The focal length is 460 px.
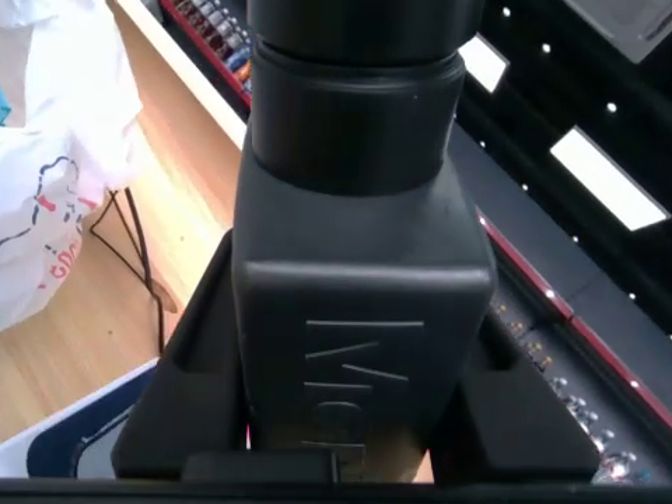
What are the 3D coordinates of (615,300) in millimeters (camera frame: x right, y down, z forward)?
(1238, 216, 2150)

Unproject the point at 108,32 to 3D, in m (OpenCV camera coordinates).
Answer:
(-0.150, -0.144, 0.287)

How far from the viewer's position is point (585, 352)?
6.518 feet

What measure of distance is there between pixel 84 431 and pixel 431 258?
0.146 metres

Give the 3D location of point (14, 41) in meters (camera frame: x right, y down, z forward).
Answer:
(-0.207, -0.136, 0.275)

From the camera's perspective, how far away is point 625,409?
6.473ft

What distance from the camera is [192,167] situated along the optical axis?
1.590 ft

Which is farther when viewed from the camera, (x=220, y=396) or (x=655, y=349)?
(x=655, y=349)

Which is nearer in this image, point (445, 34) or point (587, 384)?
point (445, 34)

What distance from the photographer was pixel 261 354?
67 millimetres

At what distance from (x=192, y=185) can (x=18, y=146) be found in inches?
11.50

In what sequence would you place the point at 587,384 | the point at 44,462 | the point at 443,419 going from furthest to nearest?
the point at 587,384
the point at 44,462
the point at 443,419

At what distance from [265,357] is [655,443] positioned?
2395mm

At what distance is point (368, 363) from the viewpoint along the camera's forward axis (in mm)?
70

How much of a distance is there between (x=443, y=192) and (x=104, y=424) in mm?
152

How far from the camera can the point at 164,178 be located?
48.9 centimetres

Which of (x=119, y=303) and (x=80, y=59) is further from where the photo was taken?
(x=119, y=303)

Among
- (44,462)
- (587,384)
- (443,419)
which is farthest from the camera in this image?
(587,384)

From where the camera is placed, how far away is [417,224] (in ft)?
0.218

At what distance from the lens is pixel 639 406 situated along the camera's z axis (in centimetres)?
193.0

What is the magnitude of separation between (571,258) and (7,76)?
2312mm

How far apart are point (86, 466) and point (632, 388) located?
2.212 m

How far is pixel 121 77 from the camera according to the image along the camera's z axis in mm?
306
